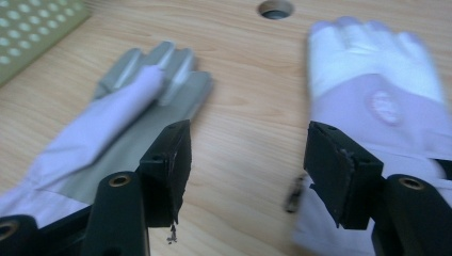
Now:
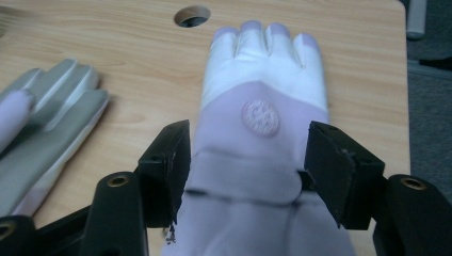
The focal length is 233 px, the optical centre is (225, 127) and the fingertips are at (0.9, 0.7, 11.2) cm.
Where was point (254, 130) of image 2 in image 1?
[381, 119]
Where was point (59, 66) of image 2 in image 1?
[159, 48]
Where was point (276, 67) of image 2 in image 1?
[391, 62]
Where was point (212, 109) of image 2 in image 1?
[333, 97]
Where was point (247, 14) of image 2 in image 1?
[334, 10]
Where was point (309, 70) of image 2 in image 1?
[423, 67]
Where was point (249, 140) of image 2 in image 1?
[378, 128]
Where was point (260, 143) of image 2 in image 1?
[389, 131]
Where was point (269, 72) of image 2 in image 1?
[385, 65]
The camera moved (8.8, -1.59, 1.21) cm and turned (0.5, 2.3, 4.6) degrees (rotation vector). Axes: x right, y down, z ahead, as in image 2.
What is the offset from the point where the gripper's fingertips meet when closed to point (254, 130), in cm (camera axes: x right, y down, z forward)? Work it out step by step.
In image 1: (381, 119)
Lens distortion: small
Corrected for the turn = (381, 119) rotated by (-0.5, -2.3, -4.6) degrees = (367, 109)
Shift in x = 367 − 254 = 113 px
Pixels from centre = 367 − 225 = 142 px
Depth = (focal length × move right − pixels from centre × move ahead) / shift = (233 × 8.8 − 142 × 1.21) / 113 = (2050.4 − 171.82) / 113 = 1878.58 / 113 = 16.6 cm
Right of the camera = (x − centre x) × depth / focal length = (254 − 225) × 16.6 / 233 = 2.1 cm
Down from the camera = (y − centre y) × depth / focal length = (130 − 127) × 16.6 / 233 = 0.2 cm
Offset = (right, down, depth) − fingertips = (2.1, 0.2, 16.6) − (0.9, 0.7, 11.2) = (1.2, -0.5, 5.4) cm
Between the fingers? no
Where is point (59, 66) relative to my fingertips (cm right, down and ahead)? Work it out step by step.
In image 1: (159, 48)
Lens distortion: small
Corrected for the turn = (159, 48) rotated by (-0.5, -2.3, -4.6) degrees = (143, 55)
Shift in x = 143 − 59 = 84 px
Pixels from centre = 143 − 225 = -82 px
Depth = (focal length × move right − pixels from centre × move ahead) / shift = (233 × 8.8 − (-82) × 1.21) / 84 = (2050.4 − (-99.22)) / 84 = 2149.62 / 84 = 25.6 cm
Right of the camera ≈ -18.5 cm
Down from the camera ≈ -6.8 cm
Offset = (right, down, depth) − fingertips = (-18.5, -6.8, 25.6) − (0.9, 0.7, 11.2) = (-19.4, -7.5, 14.4) cm
Between the fingers? no
